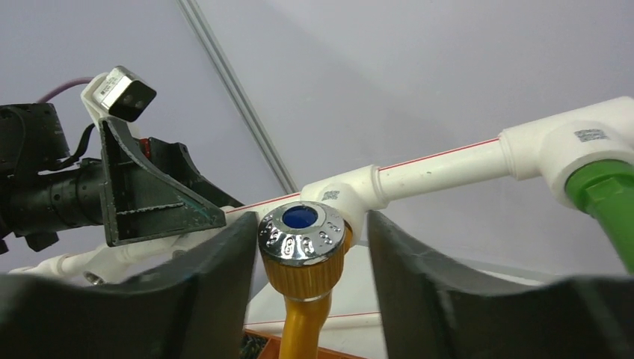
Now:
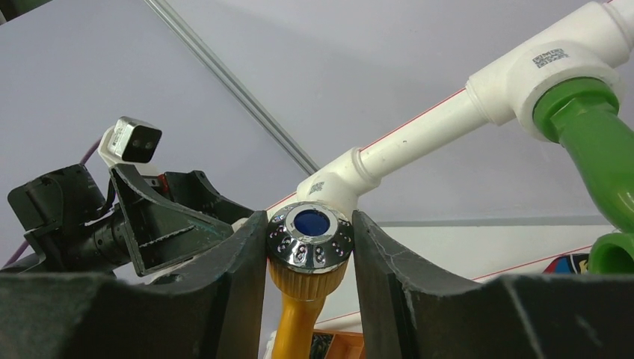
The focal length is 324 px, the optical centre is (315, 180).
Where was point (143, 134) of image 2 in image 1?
[138, 90]
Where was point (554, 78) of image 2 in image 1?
[597, 154]
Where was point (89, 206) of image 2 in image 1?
[51, 153]
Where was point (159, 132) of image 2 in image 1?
[154, 93]
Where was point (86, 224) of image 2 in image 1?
[40, 173]
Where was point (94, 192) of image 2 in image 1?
[59, 139]
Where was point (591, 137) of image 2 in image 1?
[632, 217]
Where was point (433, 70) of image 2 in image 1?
[427, 107]
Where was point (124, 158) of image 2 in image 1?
[110, 112]
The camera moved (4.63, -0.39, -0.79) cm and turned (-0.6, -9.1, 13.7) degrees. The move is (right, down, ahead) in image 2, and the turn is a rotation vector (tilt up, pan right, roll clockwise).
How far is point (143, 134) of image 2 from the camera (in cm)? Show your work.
Match in image 1: (138, 90)
Lens distortion: small
With the camera's turn undone = (138, 90) rotated by (0.6, 9.1, -13.7) degrees = (184, 129)
Shift in x = 184 - 143 = 41 px
Pixels from centre = 184 - 315 = -131 px
Depth = (focal length * move right - pixels from centre * move ahead) / shift = (324 * 4.63 - (-131) * (-0.79)) / 41 = (1500.12 - 103.49) / 41 = 1396.63 / 41 = 34.1 cm
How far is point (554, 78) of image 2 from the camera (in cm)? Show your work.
Match in image 1: (597, 154)
Lens distortion: small
With the camera's turn undone = (597, 154) rotated by (0.6, 9.1, -13.7) degrees = (685, 61)
Shift in x = 685 - 554 = 131 px
Pixels from centre = 685 - 315 = 370 px
Depth = (focal length * move right - pixels from centre * move ahead) / shift = (324 * 4.63 - 370 * (-0.79)) / 131 = (1500.12 - (-292.3)) / 131 = 1792.42 / 131 = 13.7 cm
